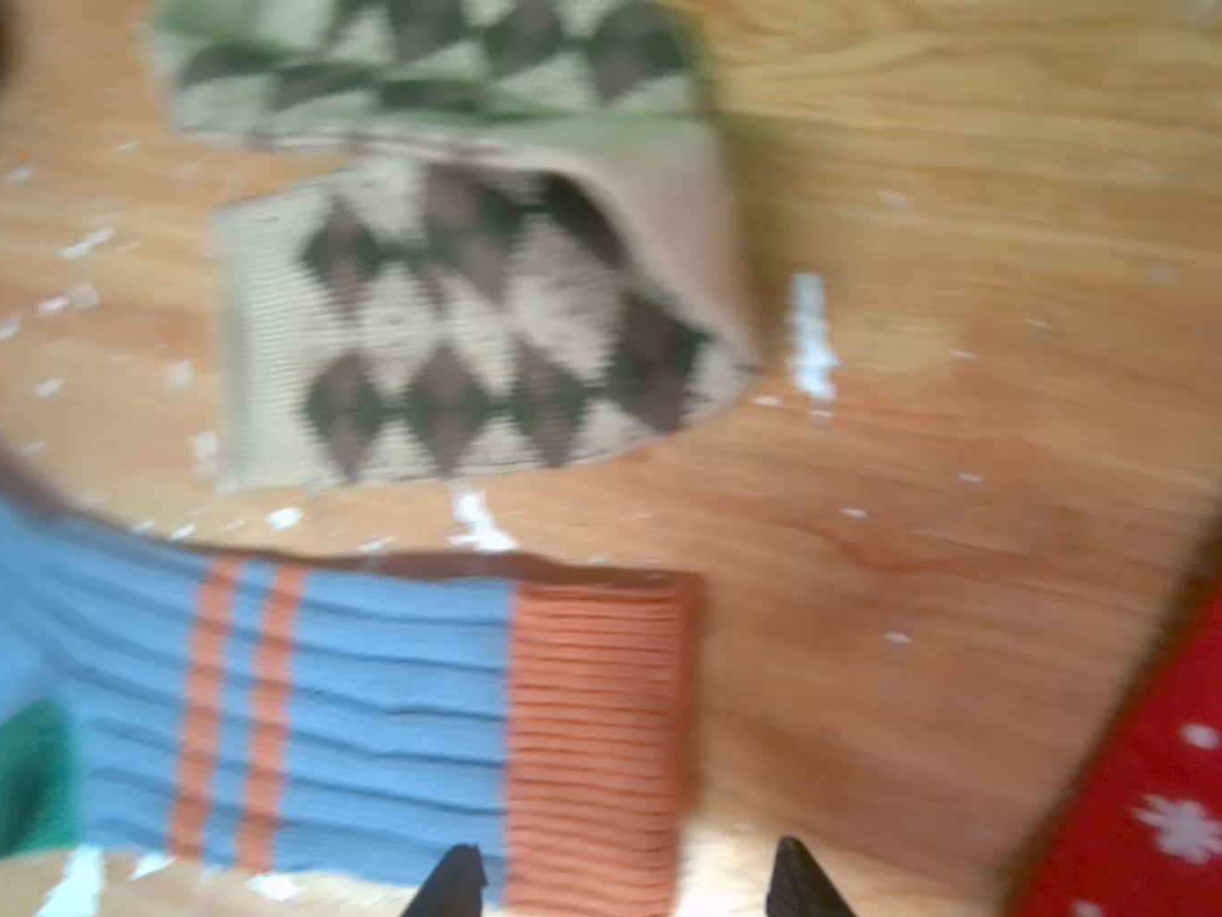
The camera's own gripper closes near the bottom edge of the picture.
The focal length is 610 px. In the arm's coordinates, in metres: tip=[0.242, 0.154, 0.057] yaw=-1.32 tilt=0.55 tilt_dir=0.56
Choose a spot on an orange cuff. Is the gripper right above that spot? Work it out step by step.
Orange cuff: pixel (595, 751)
Going straight down, the gripper lands at: (667, 782)
Offset right in the picture ~ -0.017 m
Offset up in the picture ~ 0.004 m
Picture right, in the arm's axes = (cos(yaw), sin(yaw)) = (cos(-1.32), sin(-1.32)) = (0.248, -0.969)
Picture up, in the arm's axes = (-sin(yaw), cos(yaw)) = (0.969, 0.248)
Move = offset right * picture right + offset up * picture up = -0.017 * (0.248, -0.969) + 0.004 * (0.969, 0.248) = (0.000, 0.017) m
New position = tip + move = (0.242, 0.154) + (0.000, 0.017) = (0.242, 0.171) m
Length of the move = sqrt(0.000**2 + 0.017**2) = 0.017 m
Lined up (within 0.02 m)? 0.017 < 0.02, so yes
